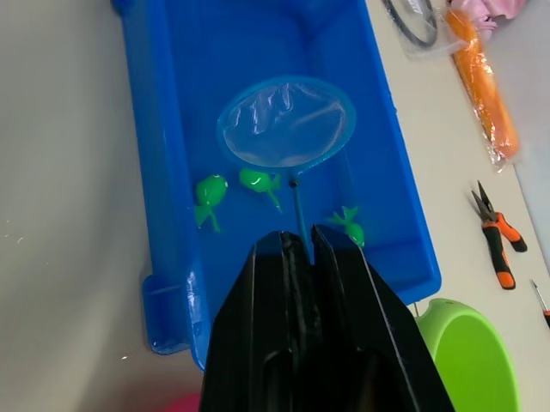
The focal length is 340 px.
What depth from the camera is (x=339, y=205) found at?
296 millimetres

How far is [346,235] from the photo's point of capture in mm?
82

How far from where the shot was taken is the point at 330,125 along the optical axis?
0.191 m

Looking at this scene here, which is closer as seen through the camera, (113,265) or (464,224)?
(113,265)

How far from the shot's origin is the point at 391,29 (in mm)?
491

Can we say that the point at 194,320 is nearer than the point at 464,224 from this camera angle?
Yes

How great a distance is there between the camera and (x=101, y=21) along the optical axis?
0.231 m

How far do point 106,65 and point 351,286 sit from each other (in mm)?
232

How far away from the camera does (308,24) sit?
0.313 m

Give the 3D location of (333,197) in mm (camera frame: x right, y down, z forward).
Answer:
(51, -5, 295)

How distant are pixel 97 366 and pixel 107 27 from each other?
218 mm

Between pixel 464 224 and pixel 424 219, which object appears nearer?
pixel 424 219

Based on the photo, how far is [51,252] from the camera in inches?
7.05

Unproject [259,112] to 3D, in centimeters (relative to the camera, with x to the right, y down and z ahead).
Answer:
(-0.9, -5.3, 19.6)

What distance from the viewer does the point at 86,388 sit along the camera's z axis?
0.171 meters

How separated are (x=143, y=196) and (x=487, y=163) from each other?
0.559 meters

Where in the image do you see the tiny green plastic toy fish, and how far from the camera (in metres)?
[208,194], 0.224 metres

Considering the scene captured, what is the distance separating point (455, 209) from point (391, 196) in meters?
0.245
